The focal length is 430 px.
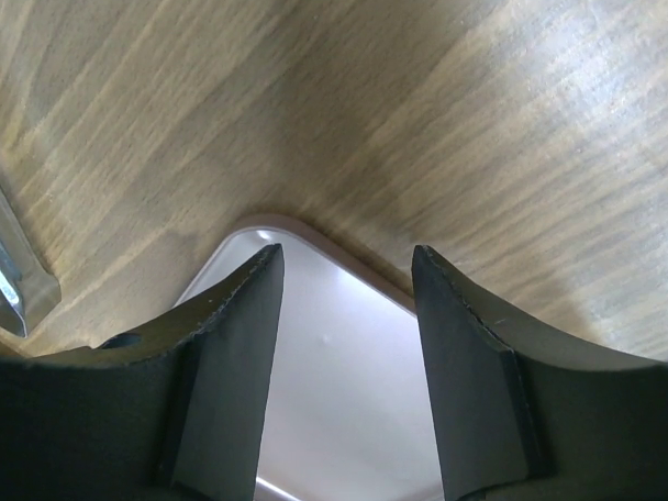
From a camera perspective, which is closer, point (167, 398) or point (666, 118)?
point (167, 398)

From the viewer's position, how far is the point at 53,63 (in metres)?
0.15

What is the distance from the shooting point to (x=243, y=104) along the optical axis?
14.4cm

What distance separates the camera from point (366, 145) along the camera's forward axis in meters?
0.14

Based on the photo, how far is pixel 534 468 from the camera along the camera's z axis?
59mm

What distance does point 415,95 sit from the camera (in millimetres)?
131

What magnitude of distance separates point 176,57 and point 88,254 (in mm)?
96

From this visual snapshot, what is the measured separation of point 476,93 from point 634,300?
0.294 ft

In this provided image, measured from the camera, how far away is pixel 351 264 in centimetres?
16.0

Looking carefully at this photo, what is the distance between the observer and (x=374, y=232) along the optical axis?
0.15 m

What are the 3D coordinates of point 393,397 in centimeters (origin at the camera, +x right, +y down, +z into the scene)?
(2.8, 6.7, 19.6)

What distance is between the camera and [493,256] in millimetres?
147

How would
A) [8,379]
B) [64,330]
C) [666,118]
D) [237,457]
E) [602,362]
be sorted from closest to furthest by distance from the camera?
[8,379], [602,362], [237,457], [666,118], [64,330]

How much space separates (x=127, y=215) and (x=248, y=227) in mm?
54

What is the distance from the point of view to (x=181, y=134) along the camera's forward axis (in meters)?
0.15

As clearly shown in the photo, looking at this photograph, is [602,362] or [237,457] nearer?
[602,362]

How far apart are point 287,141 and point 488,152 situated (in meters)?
0.07

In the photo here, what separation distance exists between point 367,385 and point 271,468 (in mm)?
91

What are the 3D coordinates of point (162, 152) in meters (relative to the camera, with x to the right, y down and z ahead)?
(-0.063, -0.036, 0.159)

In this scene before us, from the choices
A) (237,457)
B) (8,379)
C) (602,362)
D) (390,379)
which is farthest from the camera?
(390,379)

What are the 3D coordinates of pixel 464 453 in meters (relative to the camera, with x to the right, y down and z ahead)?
(0.028, 0.044, 0.091)

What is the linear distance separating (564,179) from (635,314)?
0.188ft

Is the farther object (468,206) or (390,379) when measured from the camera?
(390,379)
